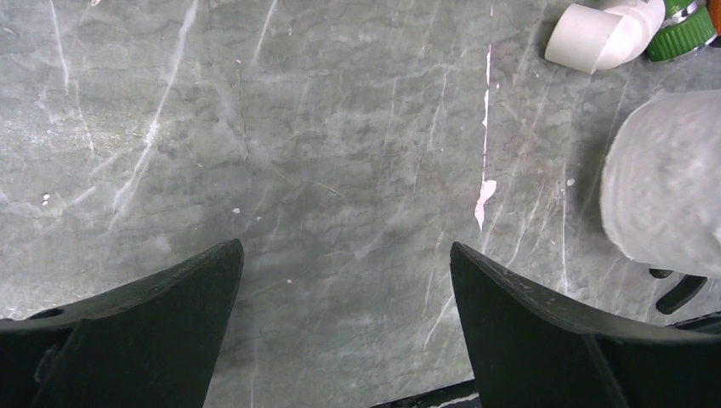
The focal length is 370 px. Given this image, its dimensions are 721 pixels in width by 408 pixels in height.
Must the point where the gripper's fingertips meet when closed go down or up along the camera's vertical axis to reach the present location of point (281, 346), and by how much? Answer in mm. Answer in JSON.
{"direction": "down", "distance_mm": 55}

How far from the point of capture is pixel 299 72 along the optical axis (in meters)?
0.179

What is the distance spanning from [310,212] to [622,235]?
0.655 ft

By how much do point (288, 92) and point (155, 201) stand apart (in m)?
0.078

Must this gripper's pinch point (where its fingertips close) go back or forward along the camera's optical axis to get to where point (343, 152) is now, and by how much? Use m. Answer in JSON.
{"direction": "forward", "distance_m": 0.043}

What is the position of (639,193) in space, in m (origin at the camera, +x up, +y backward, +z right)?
(0.008, -0.216, 0.167)

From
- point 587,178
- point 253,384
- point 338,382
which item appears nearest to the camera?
point 253,384

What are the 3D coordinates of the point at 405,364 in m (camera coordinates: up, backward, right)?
(-0.096, -0.222, 0.028)

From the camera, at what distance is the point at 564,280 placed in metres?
0.276

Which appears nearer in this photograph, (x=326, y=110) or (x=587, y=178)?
(x=326, y=110)

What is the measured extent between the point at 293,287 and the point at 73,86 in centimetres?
12.7

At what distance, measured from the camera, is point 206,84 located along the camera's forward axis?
0.162 metres

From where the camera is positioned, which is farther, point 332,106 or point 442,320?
point 442,320

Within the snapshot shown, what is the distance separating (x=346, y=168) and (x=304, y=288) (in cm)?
6.6

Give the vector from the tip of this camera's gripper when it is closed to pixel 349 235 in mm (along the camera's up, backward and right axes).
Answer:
(2, -49, 1)

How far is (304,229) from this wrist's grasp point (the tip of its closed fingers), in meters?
0.044

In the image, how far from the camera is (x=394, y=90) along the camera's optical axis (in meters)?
0.201

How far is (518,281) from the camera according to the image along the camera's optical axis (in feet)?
0.335

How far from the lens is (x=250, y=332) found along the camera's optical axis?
0.181m

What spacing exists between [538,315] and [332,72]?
149 millimetres

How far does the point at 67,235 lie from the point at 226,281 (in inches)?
2.89

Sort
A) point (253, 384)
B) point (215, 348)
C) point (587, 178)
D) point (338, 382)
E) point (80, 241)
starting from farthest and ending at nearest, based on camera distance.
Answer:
point (587, 178) > point (338, 382) > point (253, 384) > point (80, 241) > point (215, 348)

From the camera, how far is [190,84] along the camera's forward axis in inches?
6.27

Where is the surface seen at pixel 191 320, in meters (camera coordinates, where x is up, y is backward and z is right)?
(-0.032, -0.103, -0.048)

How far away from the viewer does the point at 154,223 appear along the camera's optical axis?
159 mm

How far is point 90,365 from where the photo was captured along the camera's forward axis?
0.210 feet

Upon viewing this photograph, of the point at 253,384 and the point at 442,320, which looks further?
the point at 442,320
